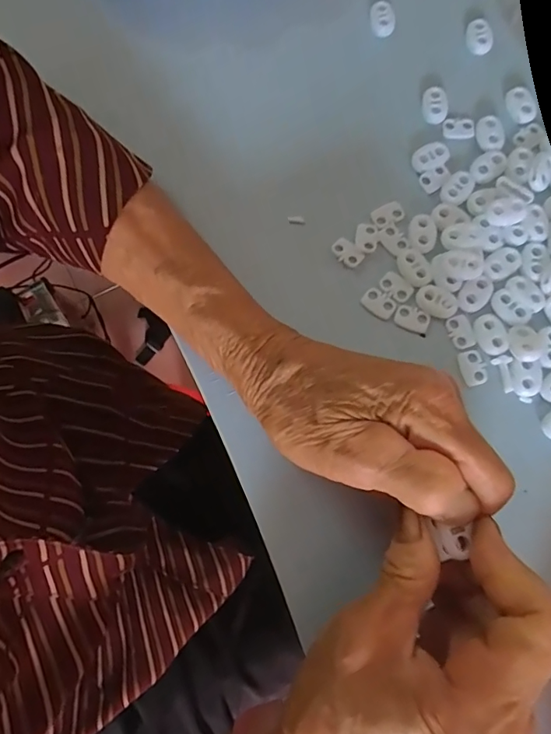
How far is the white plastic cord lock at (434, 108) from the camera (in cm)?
28.4
